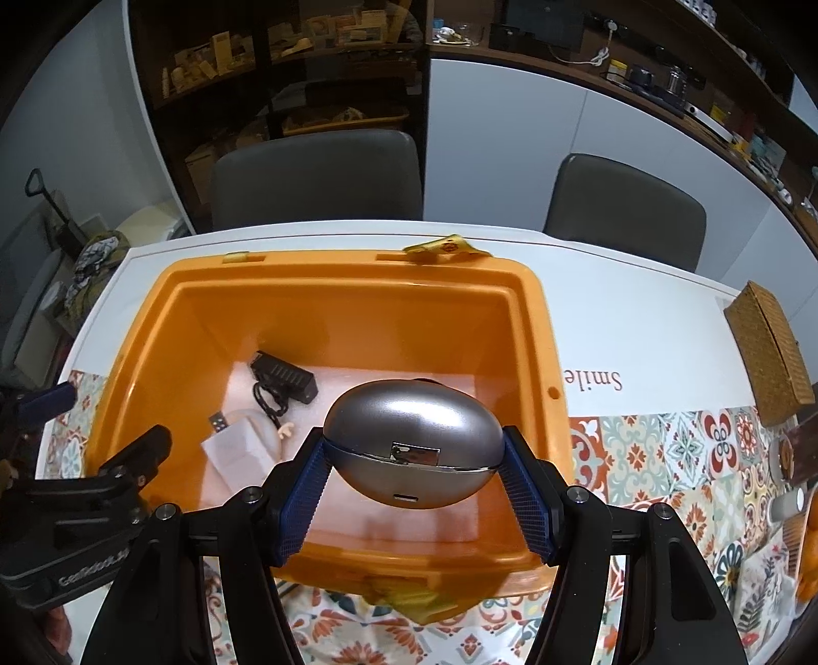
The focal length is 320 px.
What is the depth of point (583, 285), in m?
0.393
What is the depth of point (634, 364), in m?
0.328
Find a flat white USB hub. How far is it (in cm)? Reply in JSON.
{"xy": [235, 450], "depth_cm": 20.8}
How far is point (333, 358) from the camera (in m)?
0.286
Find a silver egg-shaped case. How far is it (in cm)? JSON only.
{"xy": [414, 439], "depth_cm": 9.6}
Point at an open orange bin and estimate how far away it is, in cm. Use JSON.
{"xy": [532, 327], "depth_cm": 17.1}
